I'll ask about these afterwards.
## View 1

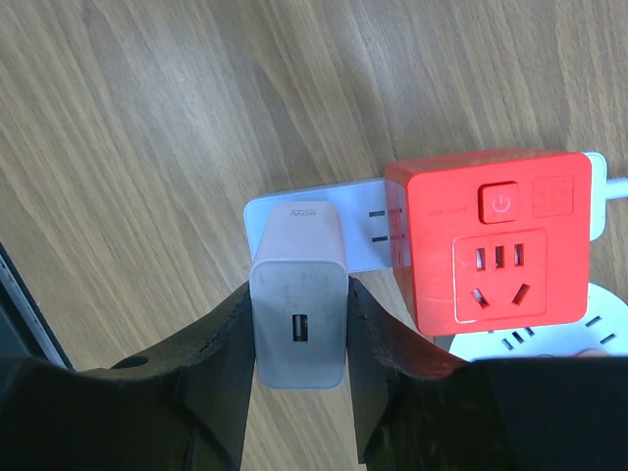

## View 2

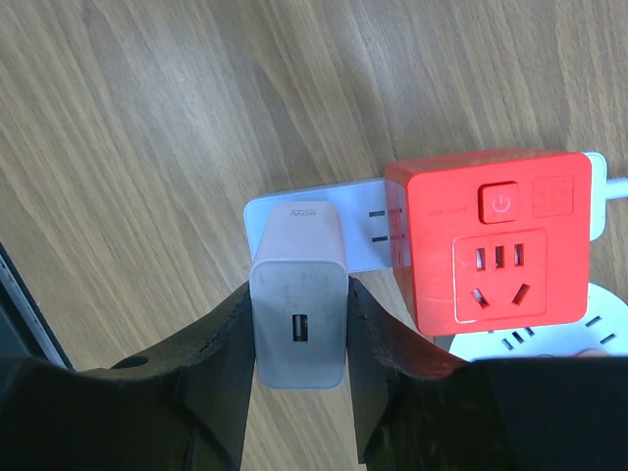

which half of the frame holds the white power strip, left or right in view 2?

Right.

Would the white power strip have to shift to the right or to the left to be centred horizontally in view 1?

Left.

